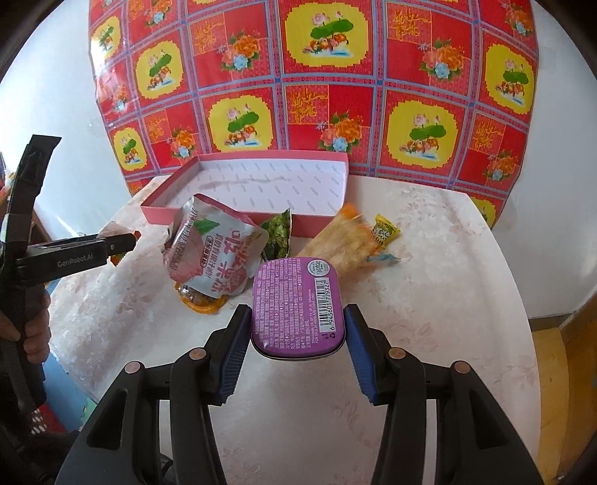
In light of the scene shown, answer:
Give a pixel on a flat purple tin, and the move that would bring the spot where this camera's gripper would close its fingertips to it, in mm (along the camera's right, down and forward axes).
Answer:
[297, 302], offset (-2, -10, -15)

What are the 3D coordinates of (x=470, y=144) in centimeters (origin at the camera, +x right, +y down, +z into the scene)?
(27.3, -16.9, 26.1)

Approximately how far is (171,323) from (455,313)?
256 millimetres

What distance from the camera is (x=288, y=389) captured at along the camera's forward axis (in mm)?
139

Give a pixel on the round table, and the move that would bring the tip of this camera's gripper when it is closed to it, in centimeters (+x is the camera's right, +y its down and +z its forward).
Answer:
[448,299], offset (13.7, 0.9, 4.8)

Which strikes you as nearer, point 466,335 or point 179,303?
point 466,335

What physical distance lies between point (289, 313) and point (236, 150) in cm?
34.9

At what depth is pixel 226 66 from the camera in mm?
259

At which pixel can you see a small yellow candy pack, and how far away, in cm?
(384, 231), 23.2 cm

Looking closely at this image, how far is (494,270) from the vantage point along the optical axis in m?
0.185

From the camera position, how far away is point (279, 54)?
0.240 meters

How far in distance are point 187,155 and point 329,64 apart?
308mm

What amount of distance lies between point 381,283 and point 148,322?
8.82 inches

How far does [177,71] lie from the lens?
261 mm

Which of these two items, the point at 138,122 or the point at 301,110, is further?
the point at 138,122

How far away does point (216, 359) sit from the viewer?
74 mm

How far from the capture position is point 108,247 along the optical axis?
15.3 cm

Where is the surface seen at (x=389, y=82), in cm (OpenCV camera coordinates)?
(12.7, -23.6, 24.0)

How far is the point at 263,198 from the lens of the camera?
308mm

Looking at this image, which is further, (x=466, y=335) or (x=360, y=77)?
(x=360, y=77)
